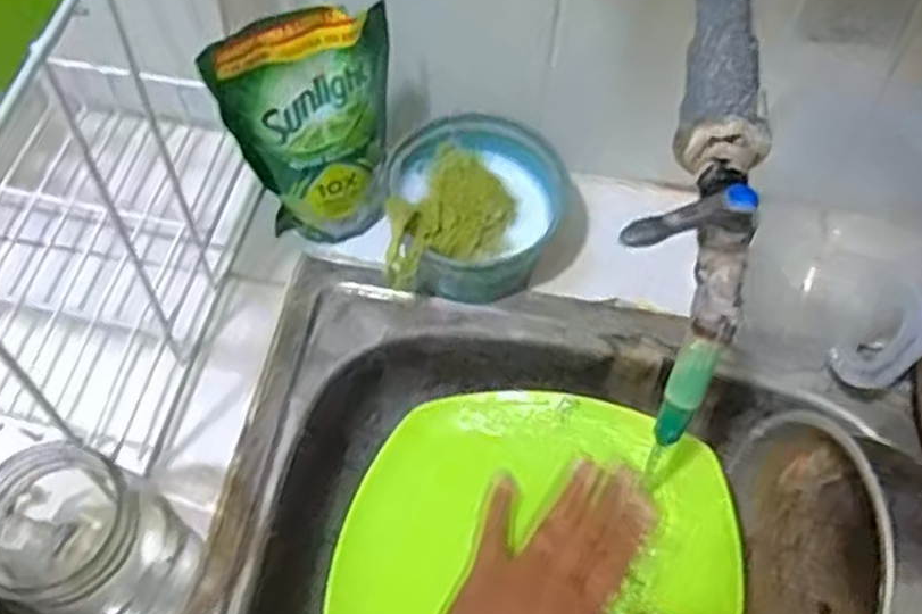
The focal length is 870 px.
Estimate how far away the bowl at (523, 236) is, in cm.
57.1
